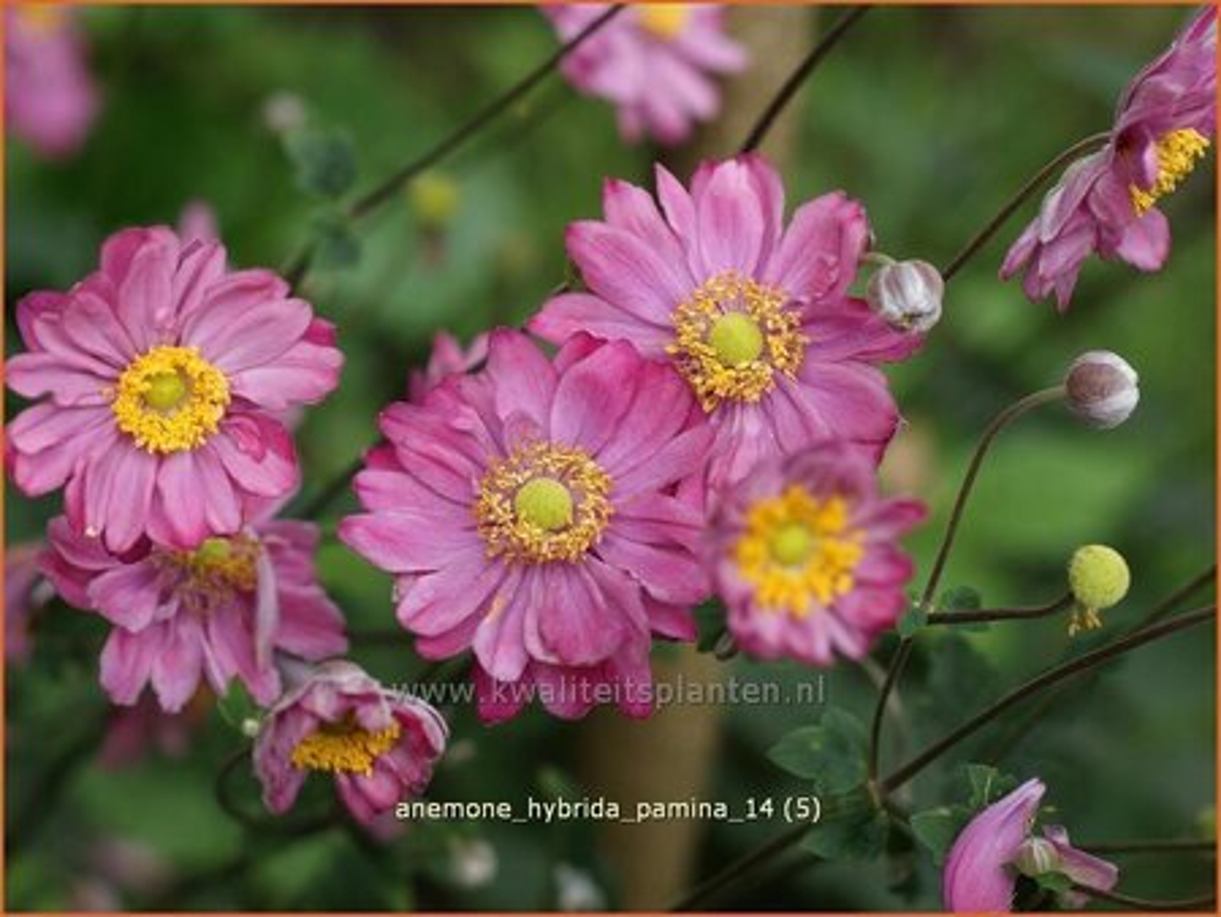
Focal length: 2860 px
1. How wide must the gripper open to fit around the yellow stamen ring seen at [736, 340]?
About 2.0 centimeters.
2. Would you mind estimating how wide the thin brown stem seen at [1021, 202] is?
About 0.2 centimeters.
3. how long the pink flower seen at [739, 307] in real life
About 5.8 centimeters.
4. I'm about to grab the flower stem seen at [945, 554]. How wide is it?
About 0.2 centimeters.
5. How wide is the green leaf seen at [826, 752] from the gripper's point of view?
About 1.3 centimeters.
